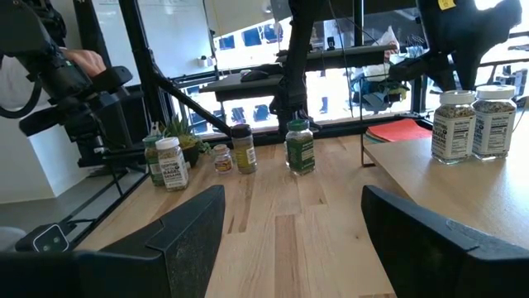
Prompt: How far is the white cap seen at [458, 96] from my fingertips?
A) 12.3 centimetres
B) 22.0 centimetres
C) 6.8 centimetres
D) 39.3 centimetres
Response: D

